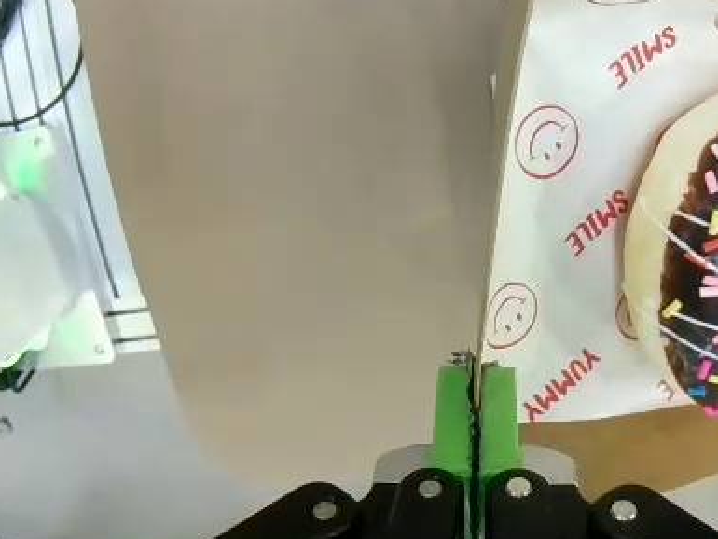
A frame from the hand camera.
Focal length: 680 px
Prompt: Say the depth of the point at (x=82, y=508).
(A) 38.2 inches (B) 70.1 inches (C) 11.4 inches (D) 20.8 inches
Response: (B) 70.1 inches

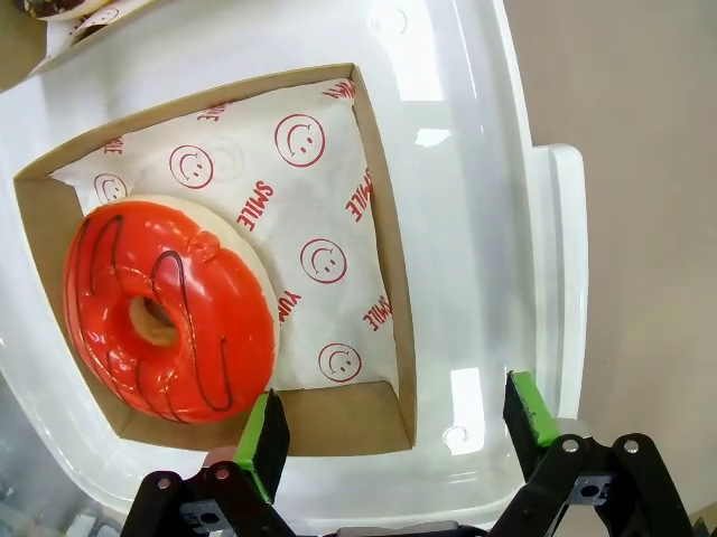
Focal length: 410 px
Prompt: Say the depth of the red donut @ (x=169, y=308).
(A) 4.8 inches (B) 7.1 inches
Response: (A) 4.8 inches

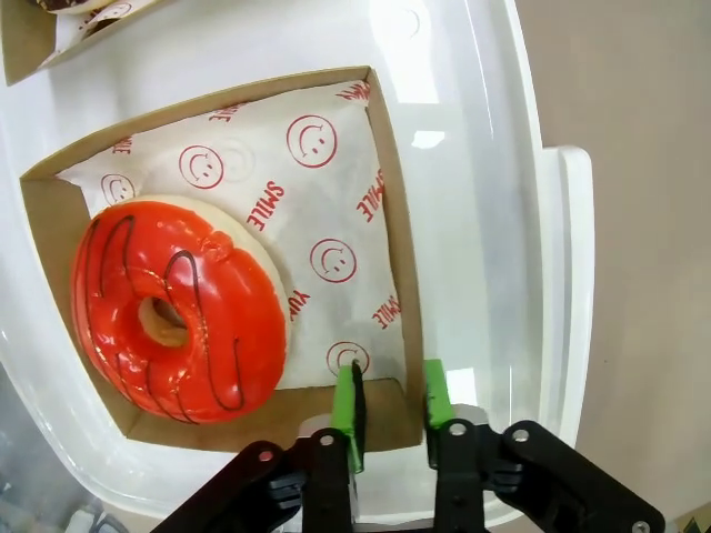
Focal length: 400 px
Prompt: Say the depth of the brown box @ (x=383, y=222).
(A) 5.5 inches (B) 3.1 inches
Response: (A) 5.5 inches

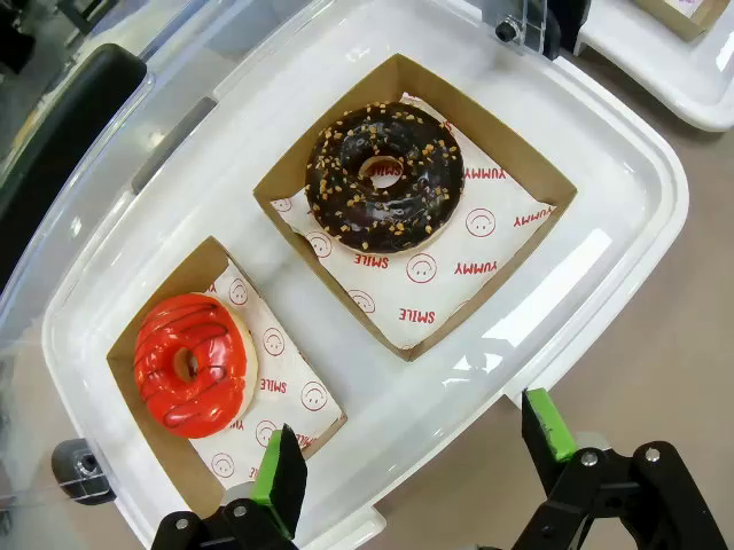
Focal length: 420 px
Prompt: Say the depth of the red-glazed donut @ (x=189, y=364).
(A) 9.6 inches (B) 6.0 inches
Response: (A) 9.6 inches

